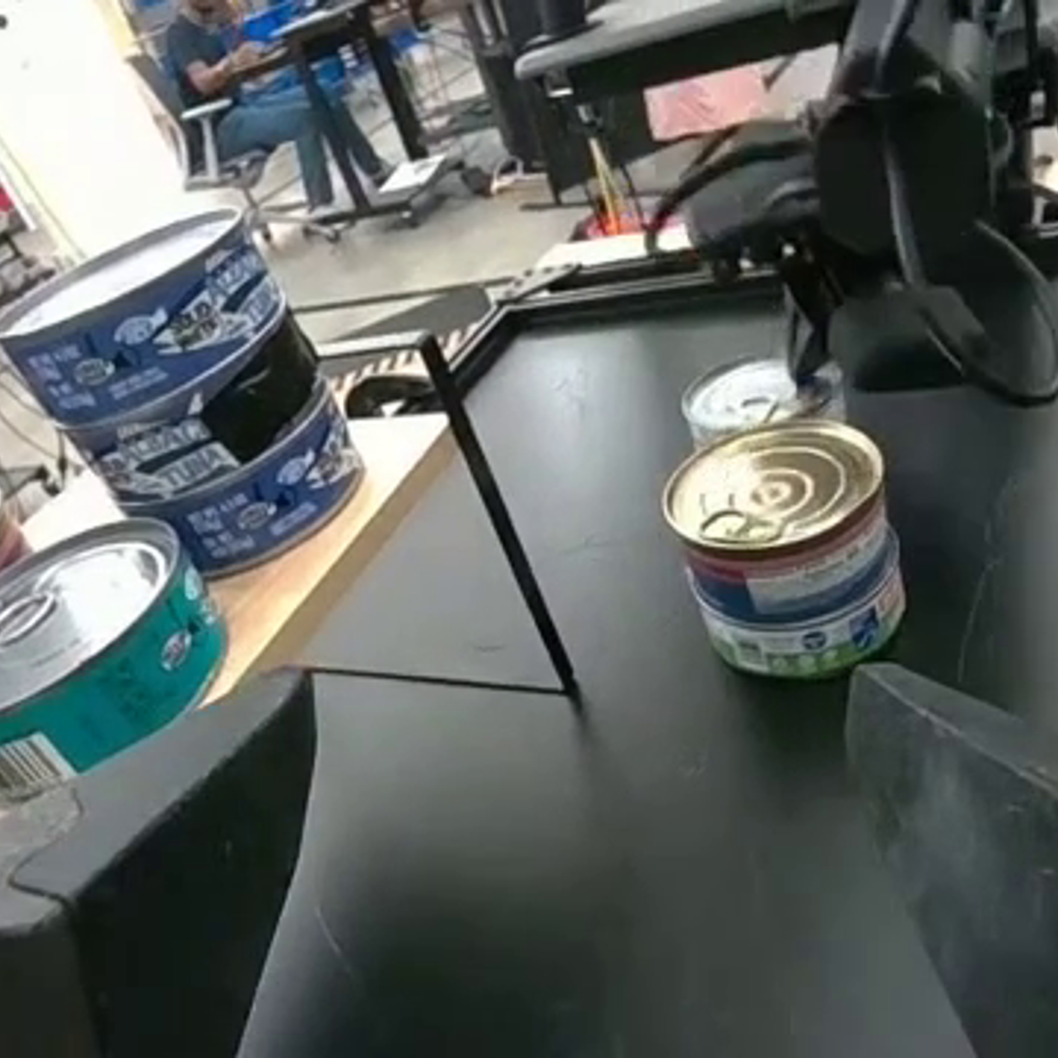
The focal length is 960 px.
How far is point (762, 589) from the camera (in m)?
0.363
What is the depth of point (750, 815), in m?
0.347
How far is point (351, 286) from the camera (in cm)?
398.1
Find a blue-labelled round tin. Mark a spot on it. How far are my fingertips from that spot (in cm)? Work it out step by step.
Where the fingertips would meet: at (587, 703), depth ~ 11.0 cm
Blue-labelled round tin: at (160, 310), depth ~ 26.9 cm
Ahead = object depth - fingertip depth = 26.9 - 11.0 = 15.9 cm
Right of the fingertips ~ -10.6 cm
Down from the fingertips ~ -8.4 cm
Distance = sqrt(ahead**2 + right**2 + down**2) = sqrt(15.9**2 + (-10.6)**2 + (-8.4)**2) = 20.9 cm
